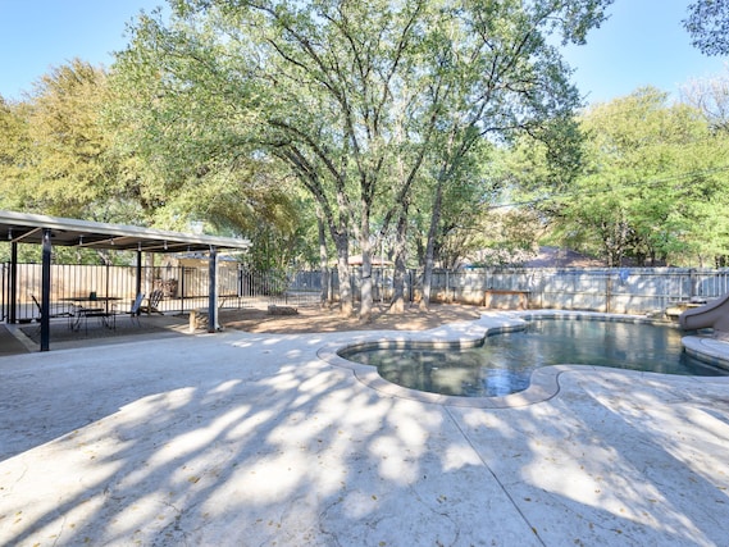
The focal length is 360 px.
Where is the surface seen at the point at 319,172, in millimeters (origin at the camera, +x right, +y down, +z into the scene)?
(-1458, -3354, 12012)

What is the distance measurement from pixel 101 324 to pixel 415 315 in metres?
8.86

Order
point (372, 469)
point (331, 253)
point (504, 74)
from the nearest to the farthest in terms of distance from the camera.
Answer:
point (372, 469), point (504, 74), point (331, 253)

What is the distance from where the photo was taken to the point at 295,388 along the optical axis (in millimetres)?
4419

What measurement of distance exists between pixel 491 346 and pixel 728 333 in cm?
516

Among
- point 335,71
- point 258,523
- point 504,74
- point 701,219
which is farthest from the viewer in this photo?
point 701,219

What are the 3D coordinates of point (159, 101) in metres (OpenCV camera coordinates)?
(-5.01, -4.22, 9.08)

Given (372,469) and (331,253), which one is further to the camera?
(331,253)

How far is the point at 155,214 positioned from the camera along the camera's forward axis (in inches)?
595

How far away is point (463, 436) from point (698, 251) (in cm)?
1893

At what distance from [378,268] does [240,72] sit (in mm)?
11074

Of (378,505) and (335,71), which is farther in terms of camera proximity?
(335,71)

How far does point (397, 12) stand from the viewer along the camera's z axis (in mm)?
9291

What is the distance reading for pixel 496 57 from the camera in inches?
409

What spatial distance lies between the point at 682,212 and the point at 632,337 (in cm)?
939

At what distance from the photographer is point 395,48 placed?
30.9 ft

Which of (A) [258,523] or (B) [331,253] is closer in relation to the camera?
(A) [258,523]

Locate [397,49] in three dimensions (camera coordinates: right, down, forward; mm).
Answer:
(891, -5859, 9385)

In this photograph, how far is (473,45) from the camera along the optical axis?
37.2ft

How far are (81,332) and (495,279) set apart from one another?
48.4 ft

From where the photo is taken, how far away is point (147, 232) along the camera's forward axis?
754 centimetres

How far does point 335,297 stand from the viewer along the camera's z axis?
18.1 metres

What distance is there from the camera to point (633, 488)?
7.57 ft
